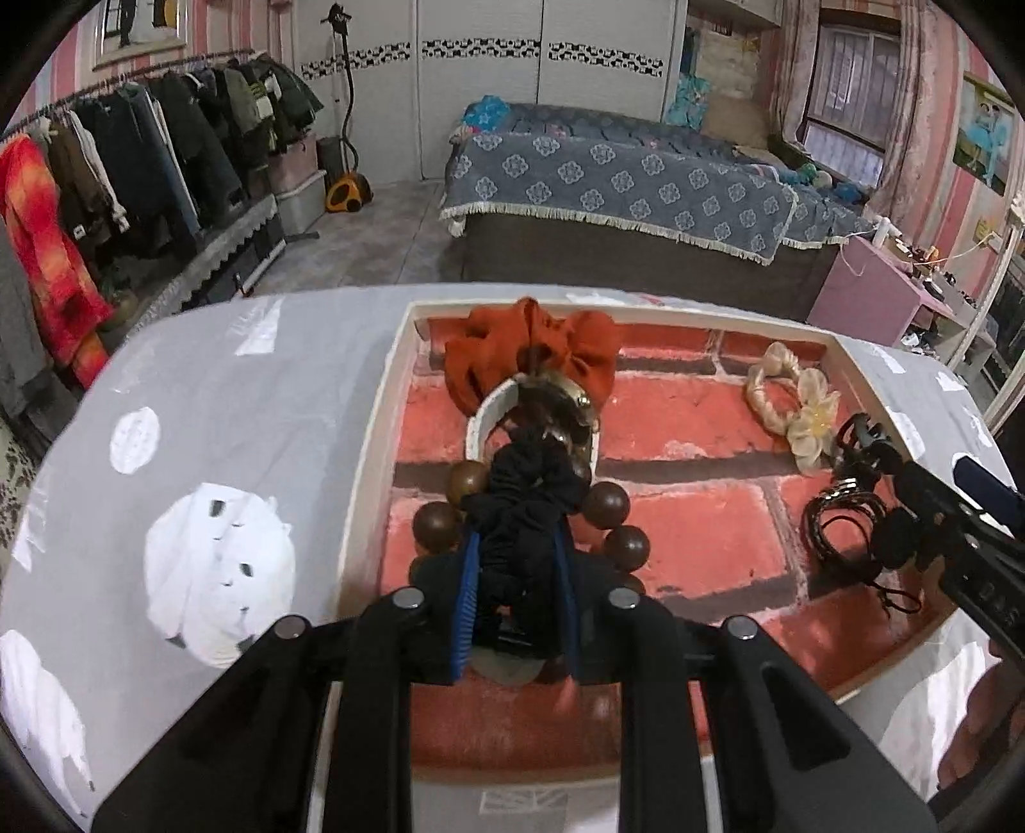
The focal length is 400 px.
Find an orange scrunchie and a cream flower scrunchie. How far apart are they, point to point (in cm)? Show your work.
Orange scrunchie: pixel (514, 339), depth ≈ 18.7 cm
Cream flower scrunchie: pixel (809, 432), depth ≈ 19.1 cm
Gap across the image ≈ 18.6 cm
Depth gap = 19.1 - 18.7 = 0.4 cm
Total distance = √(gap across the image² + depth gap²) = √(18.6² + 0.4²) = 18.6 cm
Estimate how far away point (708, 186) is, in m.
1.089
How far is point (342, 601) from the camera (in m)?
0.118
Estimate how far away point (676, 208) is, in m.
1.164
